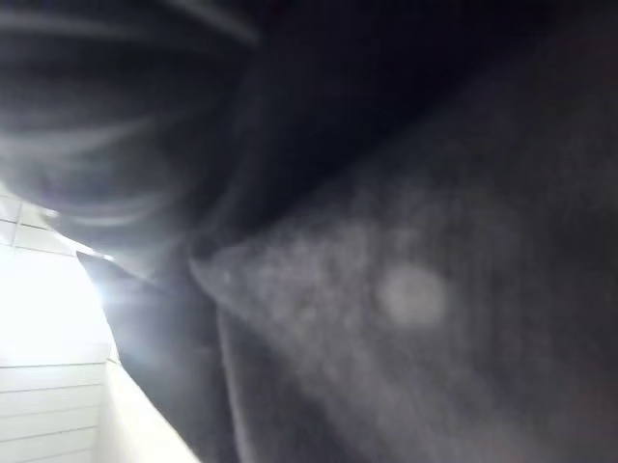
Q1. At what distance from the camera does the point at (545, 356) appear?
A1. 38mm

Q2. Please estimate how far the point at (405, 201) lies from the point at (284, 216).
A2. 23mm

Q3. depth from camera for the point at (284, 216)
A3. 57mm

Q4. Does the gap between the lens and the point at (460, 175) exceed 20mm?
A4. Yes

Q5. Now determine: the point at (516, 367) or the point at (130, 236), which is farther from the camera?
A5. The point at (130, 236)

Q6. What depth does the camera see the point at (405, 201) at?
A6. 48mm

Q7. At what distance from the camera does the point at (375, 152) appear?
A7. 51mm

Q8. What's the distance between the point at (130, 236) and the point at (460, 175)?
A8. 65mm

